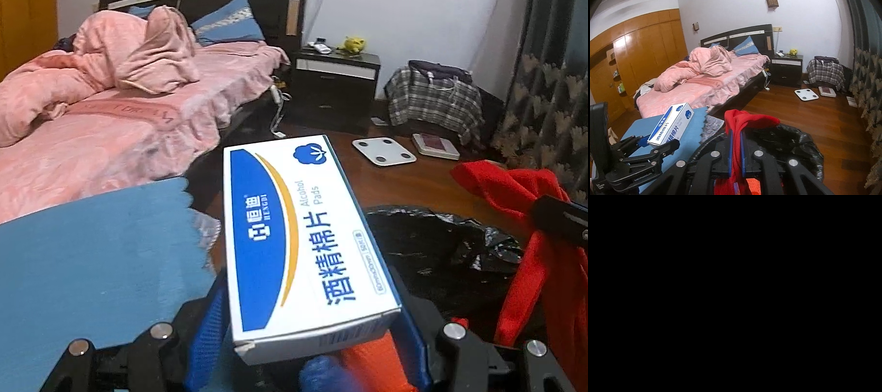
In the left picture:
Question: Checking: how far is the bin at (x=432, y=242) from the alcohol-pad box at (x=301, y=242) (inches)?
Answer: Around 12.2 in.

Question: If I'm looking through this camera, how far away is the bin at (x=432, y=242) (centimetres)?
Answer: Around 36.6 cm.

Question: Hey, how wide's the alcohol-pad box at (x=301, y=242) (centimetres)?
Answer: Around 5.3 cm.

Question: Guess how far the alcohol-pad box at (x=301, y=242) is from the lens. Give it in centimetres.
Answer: Around 10.6 cm.

